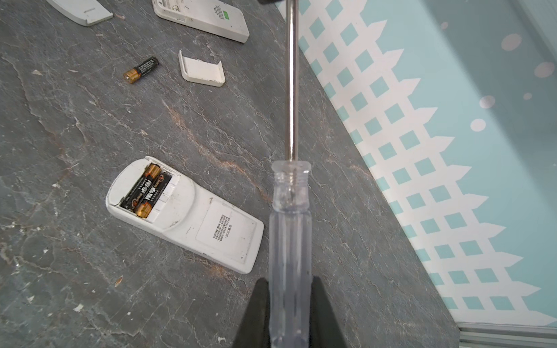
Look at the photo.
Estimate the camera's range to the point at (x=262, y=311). The point at (x=262, y=311) sits 82 millimetres from the camera.
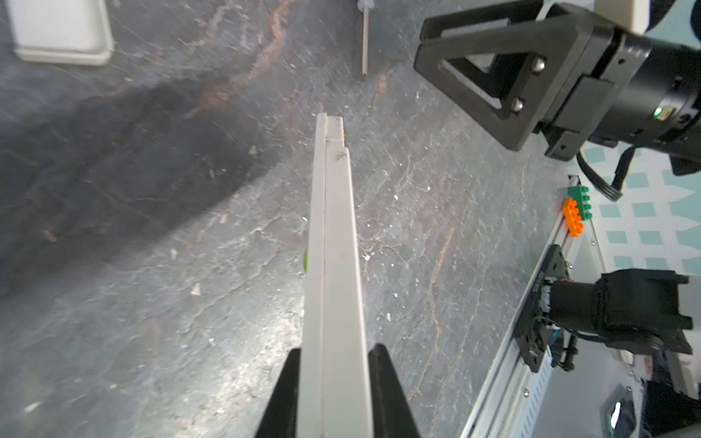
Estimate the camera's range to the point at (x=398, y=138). The point at (x=398, y=138) sits 300 millimetres from the camera.
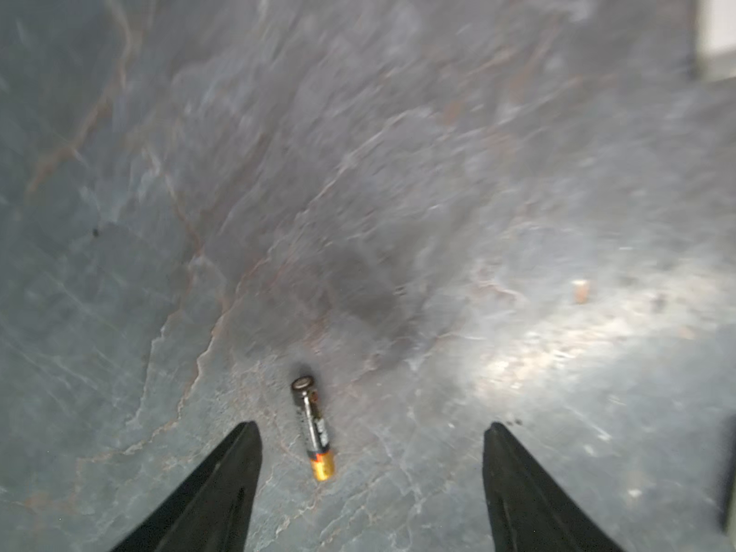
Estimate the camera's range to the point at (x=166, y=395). The point at (x=166, y=395) sits 148 millimetres from the camera.
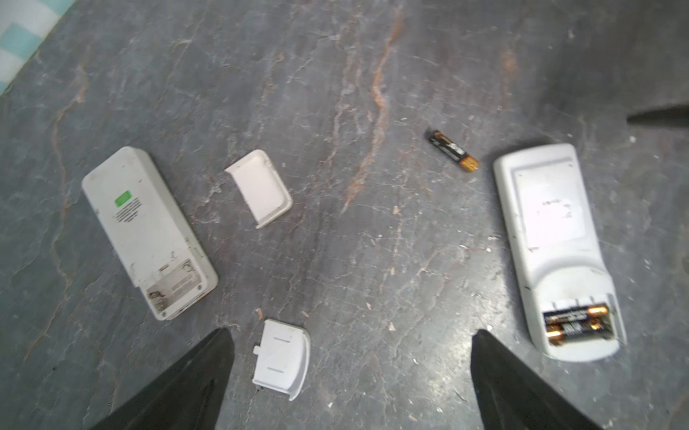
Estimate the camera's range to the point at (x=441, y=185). The point at (x=441, y=185) sits 201 millimetres from the camera.
